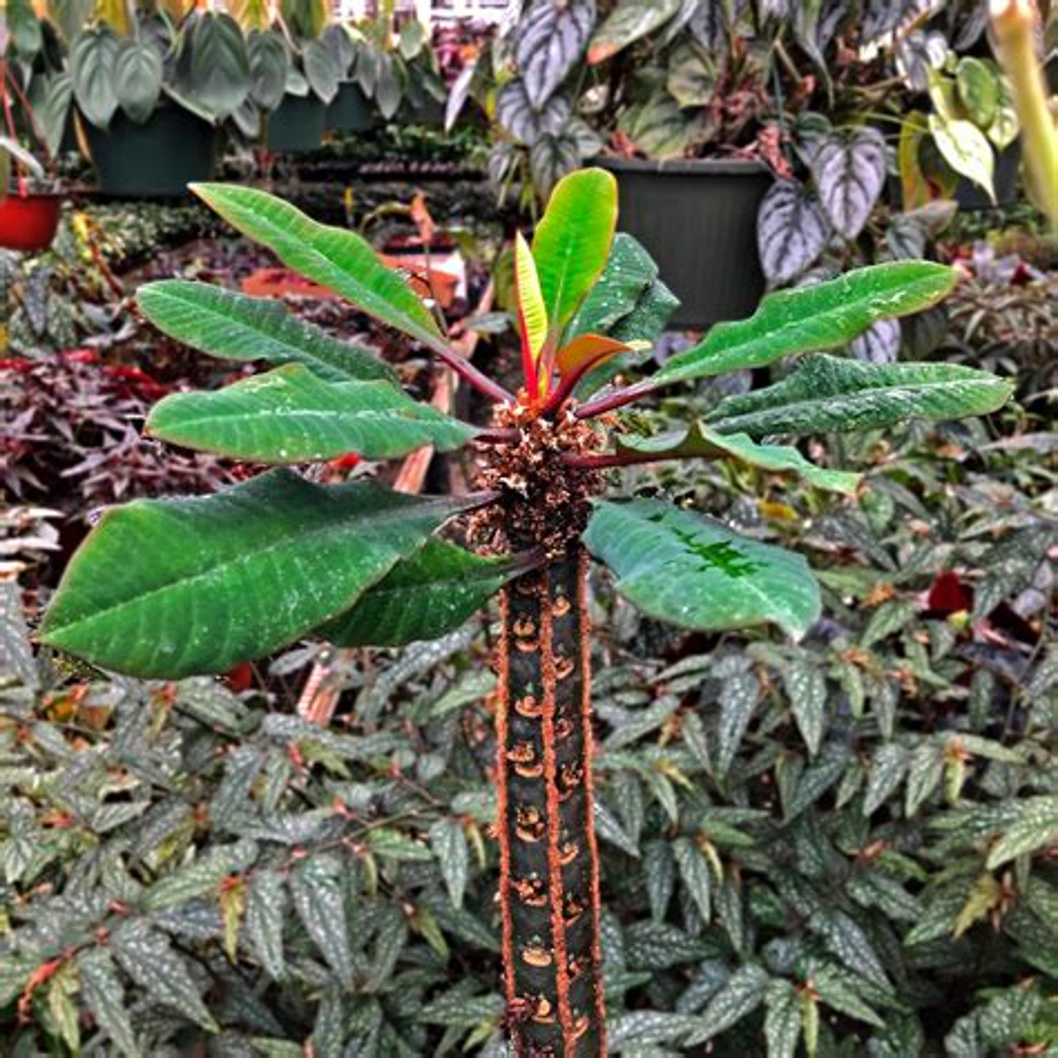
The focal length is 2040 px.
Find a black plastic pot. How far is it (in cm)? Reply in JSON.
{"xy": [697, 231], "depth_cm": 278.8}
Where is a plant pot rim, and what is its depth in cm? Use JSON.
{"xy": [684, 166], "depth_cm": 272.3}
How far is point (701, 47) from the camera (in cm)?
279.0
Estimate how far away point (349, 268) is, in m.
1.022
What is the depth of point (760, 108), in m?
2.852
